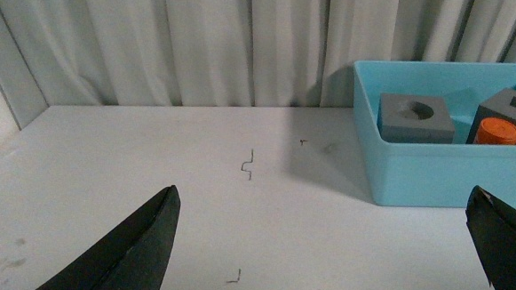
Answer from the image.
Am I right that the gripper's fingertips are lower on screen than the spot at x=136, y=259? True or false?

False

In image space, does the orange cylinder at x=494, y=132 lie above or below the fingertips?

Above

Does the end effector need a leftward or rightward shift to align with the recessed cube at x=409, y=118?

Right

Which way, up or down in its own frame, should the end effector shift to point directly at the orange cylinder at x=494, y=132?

Down

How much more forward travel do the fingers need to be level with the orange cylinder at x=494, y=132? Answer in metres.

~0.304 metres

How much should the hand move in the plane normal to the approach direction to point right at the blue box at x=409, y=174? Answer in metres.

0.139 metres right / 0.197 metres down

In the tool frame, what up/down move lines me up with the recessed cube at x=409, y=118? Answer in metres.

0.170 metres down

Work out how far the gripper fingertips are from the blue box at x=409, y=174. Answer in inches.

~13.5 inches

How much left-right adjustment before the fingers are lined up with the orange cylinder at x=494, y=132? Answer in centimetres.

26.3 centimetres right

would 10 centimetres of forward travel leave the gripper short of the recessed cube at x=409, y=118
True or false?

True

